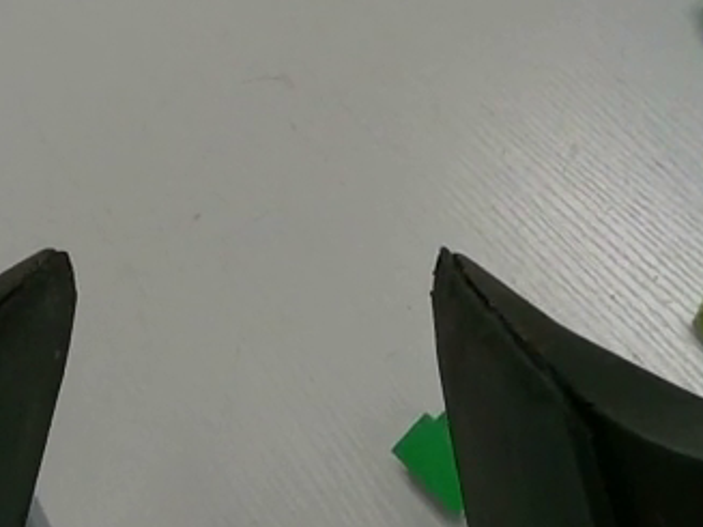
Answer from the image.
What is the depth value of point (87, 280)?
0.404 m

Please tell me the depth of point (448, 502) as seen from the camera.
0.308 m

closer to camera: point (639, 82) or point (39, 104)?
point (639, 82)

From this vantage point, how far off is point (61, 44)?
0.447 m

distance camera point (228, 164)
0.399 m

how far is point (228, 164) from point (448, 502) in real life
0.184 m

